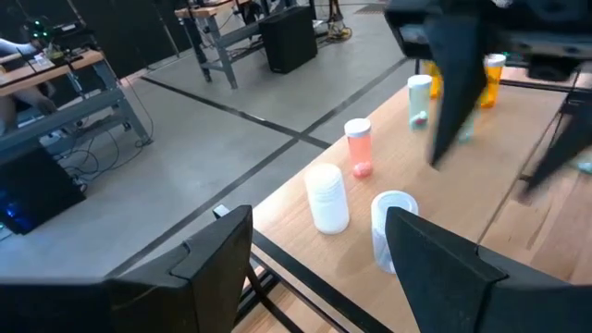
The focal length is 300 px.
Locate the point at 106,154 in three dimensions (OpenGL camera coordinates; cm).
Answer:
(-175.7, 12.9, -273.4)

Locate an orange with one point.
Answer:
(490, 78)

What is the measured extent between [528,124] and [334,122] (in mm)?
2079

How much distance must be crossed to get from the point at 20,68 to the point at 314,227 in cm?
278.7

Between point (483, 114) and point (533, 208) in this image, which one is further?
point (533, 208)

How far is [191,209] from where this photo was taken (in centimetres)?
188.9

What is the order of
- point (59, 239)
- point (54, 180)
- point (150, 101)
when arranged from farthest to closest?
point (150, 101) > point (54, 180) > point (59, 239)

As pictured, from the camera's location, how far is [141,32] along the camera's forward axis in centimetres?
434.8

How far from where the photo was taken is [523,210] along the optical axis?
419 mm

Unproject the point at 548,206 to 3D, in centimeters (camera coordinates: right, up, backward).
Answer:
(35.1, -5.3, -41.5)

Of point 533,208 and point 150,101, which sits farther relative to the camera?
point 150,101

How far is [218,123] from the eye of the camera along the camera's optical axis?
110.36 inches

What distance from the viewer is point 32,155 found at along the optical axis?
1997 millimetres

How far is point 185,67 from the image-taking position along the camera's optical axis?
176.74 inches

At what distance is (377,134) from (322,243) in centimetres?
18.0

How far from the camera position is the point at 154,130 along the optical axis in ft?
9.700

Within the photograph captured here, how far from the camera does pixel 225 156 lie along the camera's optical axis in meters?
2.311

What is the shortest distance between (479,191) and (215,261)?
0.921 ft
